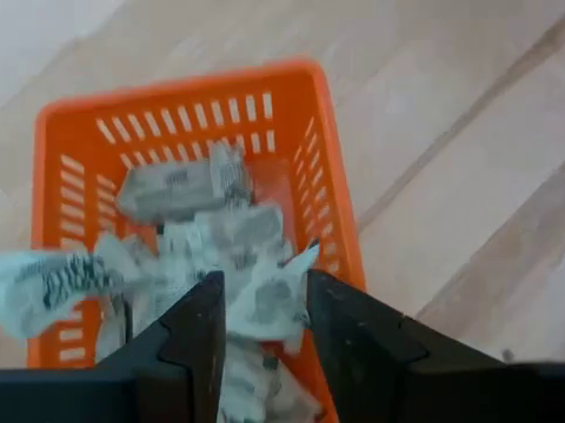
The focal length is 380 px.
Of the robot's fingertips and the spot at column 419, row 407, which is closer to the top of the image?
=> The robot's fingertips are nearer the top of the image than the spot at column 419, row 407.
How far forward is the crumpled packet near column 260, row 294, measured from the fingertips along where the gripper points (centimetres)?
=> The crumpled packet near column 260, row 294 is 2.8 centimetres ahead.
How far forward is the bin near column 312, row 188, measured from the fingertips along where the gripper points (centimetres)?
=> The bin near column 312, row 188 is 5.4 centimetres ahead.
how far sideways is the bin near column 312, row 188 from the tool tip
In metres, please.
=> 0.024 metres to the right, roughly.
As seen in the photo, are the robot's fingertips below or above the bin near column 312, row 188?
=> The robot's fingertips appear below the bin near column 312, row 188 in the photo.
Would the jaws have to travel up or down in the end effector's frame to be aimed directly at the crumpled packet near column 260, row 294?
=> It's down in the gripper's frame.
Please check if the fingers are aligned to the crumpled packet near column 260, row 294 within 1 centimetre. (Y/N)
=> N
